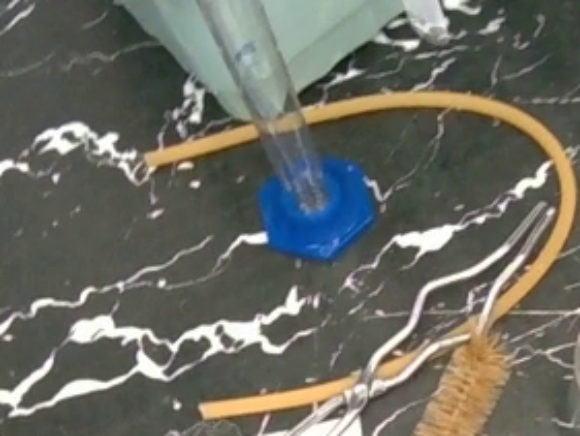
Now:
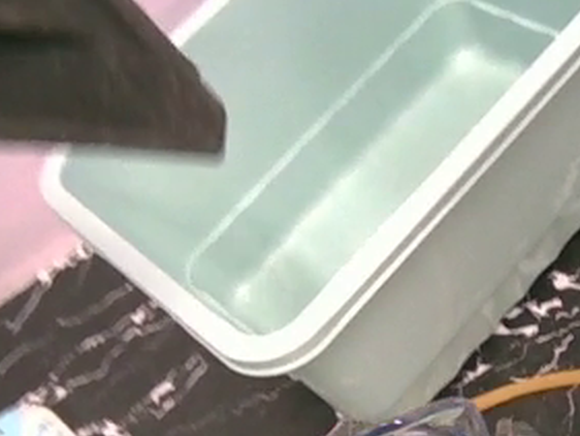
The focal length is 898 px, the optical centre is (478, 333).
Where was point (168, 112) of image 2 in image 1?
out of view
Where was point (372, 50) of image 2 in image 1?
out of view
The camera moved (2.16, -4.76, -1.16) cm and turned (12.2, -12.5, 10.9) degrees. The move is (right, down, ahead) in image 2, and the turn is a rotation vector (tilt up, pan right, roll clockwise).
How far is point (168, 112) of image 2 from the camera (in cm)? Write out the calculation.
Match in image 1: out of view, so can't triangulate
Depth by eye ≈ 18.9 cm
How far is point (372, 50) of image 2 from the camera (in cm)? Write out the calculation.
Match in image 1: out of view, so can't triangulate
Depth by eye ≈ 56.2 cm
